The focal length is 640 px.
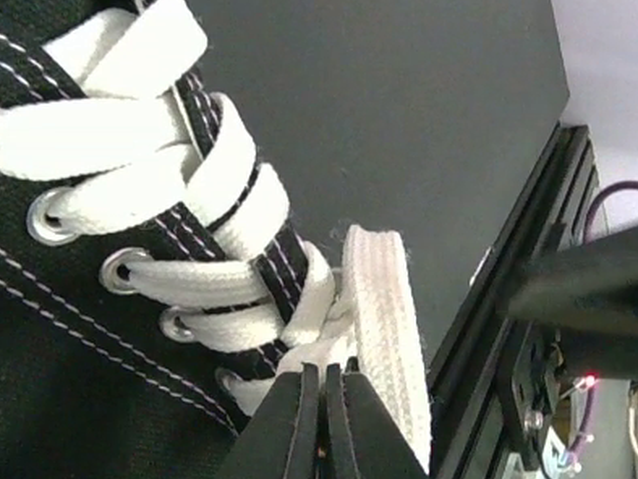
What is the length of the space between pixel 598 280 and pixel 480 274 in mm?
225

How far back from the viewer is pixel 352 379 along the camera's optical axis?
88 mm

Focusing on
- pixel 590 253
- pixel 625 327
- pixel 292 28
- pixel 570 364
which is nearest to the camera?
pixel 590 253

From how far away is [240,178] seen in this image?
0.349ft

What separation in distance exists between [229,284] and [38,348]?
0.03 metres

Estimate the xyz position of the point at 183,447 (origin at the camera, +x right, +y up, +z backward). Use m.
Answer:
(-0.025, -0.039, -0.123)

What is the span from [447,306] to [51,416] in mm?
235

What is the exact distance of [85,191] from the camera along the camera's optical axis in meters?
0.09

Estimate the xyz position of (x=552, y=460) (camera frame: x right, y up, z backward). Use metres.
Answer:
(0.152, -0.143, -0.426)

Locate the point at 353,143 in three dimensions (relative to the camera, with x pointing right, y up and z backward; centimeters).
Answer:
(1.4, 3.7, -24.5)

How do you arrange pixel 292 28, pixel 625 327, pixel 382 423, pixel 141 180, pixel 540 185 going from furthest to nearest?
pixel 540 185, pixel 292 28, pixel 625 327, pixel 141 180, pixel 382 423

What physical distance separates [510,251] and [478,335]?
3.23 inches

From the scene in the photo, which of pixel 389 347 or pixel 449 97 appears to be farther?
pixel 449 97

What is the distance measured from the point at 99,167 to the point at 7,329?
27 mm

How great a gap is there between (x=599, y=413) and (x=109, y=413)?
0.56 m

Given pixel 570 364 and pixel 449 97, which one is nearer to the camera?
pixel 449 97

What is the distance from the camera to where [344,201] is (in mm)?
236

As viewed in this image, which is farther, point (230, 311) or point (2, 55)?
point (230, 311)

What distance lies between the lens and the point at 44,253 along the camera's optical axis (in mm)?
96

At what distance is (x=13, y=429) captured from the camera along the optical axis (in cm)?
9.6

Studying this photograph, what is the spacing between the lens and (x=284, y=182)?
8.07 inches

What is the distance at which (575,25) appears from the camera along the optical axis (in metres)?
0.59

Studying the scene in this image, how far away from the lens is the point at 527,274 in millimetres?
131
